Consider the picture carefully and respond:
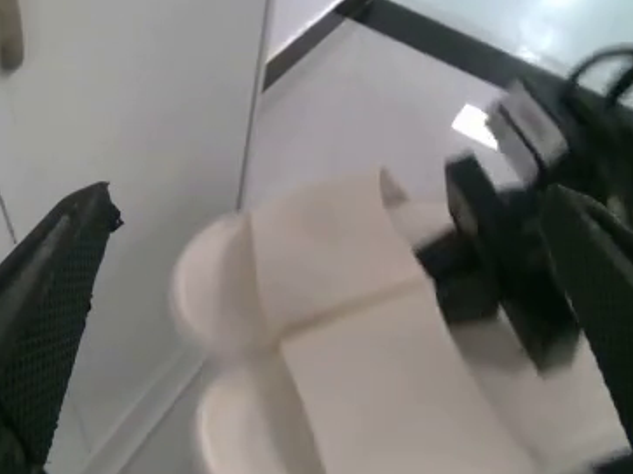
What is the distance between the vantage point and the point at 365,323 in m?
0.294

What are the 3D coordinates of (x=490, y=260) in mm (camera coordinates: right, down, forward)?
(82, 11, 276)

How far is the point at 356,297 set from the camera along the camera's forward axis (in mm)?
293

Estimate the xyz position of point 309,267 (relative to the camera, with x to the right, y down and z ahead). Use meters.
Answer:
(-0.004, 0.016, 0.296)

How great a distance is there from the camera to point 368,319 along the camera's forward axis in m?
0.294

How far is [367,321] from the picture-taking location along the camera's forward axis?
29.4cm

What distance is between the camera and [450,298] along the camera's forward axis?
0.294m

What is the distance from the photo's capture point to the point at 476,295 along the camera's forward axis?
0.960 ft

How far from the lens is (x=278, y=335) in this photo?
0.966 feet

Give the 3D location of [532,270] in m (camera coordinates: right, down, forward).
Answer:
(0.095, 0.015, 0.258)

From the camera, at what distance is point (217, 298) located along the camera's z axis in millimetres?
303

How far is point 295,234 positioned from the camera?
30.3 cm
